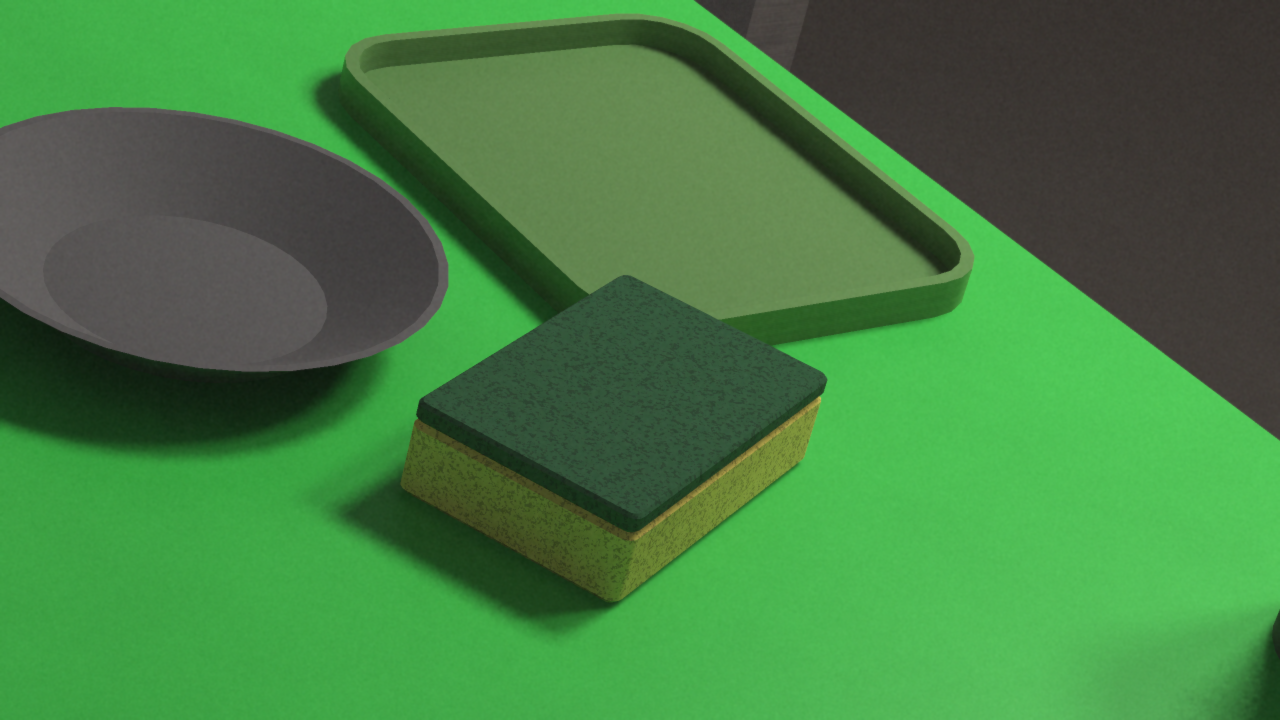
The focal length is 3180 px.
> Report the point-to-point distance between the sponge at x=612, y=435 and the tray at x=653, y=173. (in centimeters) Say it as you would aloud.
Twenty-two centimetres.
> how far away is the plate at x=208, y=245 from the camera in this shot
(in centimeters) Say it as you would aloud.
Ninety-five centimetres.
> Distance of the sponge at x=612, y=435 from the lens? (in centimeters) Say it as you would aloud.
Eighty-six centimetres.
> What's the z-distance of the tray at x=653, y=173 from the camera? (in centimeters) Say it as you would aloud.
One hundred six centimetres.
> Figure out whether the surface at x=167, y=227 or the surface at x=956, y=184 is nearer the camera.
The surface at x=167, y=227.
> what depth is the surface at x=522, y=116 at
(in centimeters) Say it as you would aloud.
One hundred seven centimetres.
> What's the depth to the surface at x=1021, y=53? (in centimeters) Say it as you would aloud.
Two hundred eighty centimetres.
